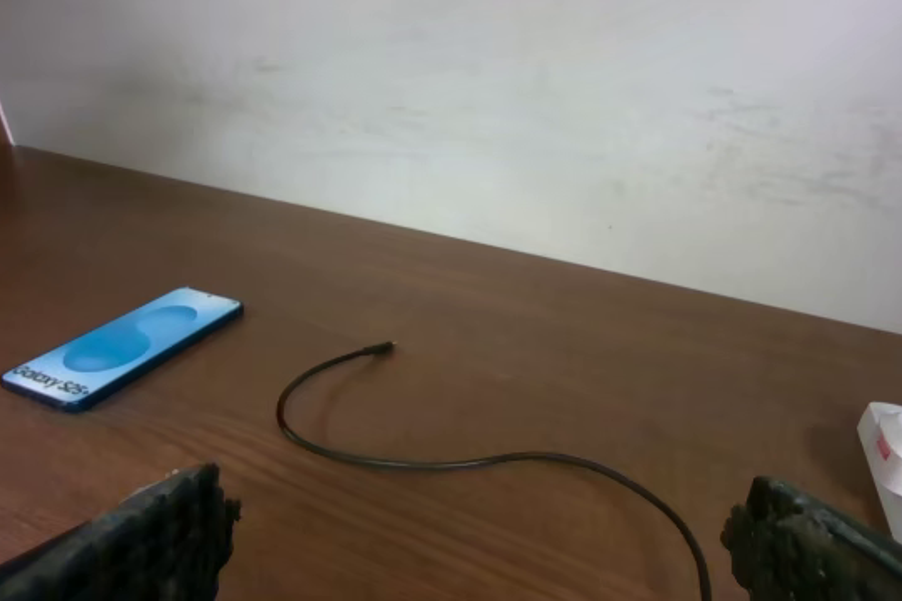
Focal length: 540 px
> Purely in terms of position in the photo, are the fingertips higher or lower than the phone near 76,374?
Lower.
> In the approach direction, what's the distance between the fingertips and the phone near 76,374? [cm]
25.2 cm.
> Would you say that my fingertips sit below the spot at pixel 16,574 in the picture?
No.
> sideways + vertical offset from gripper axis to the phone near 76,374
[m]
0.296 m left, then 0.138 m down.
